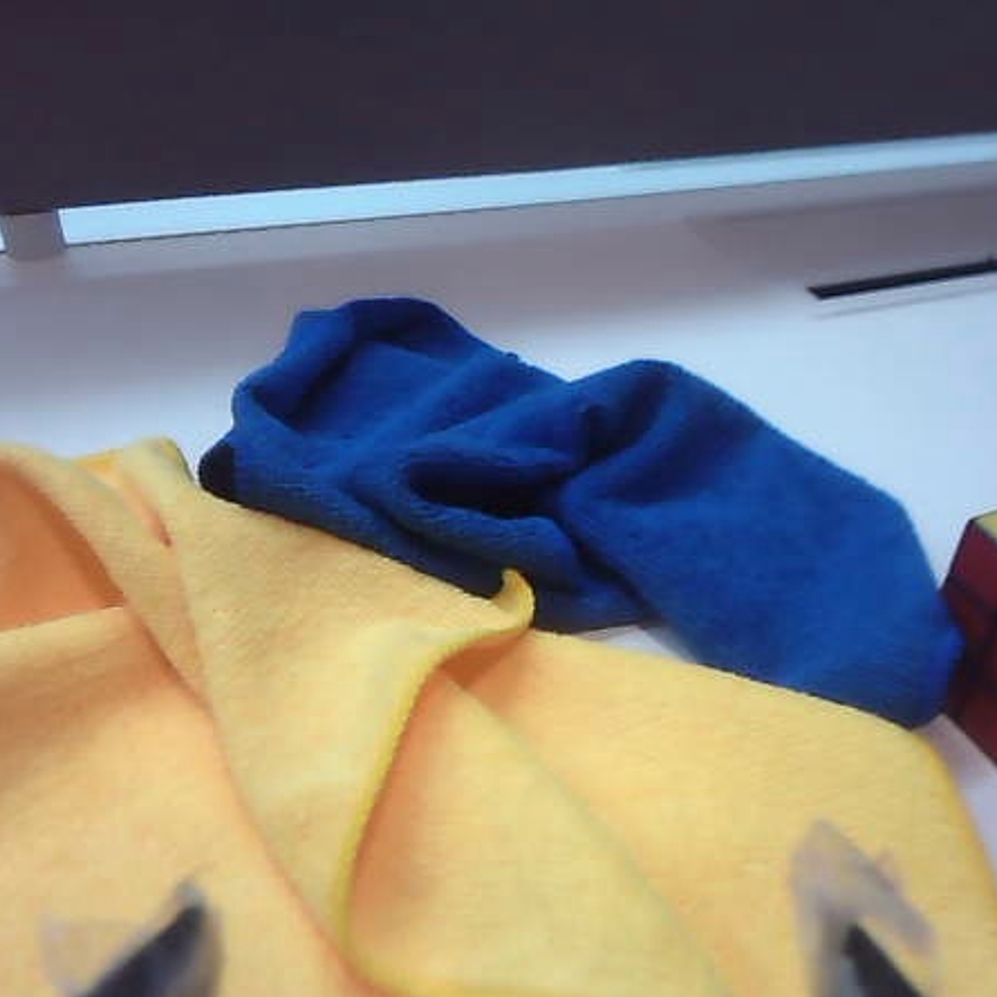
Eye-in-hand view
Check whether the soft yellow microfibre rag at (390, 830) lies right of the TCP.
1: No
2: Yes
1: No

What forward distance along the gripper's axis separates the fingertips from the soft yellow microfibre rag at (390, 830)?
1: 93 mm
2: 48 mm
1: 93 mm

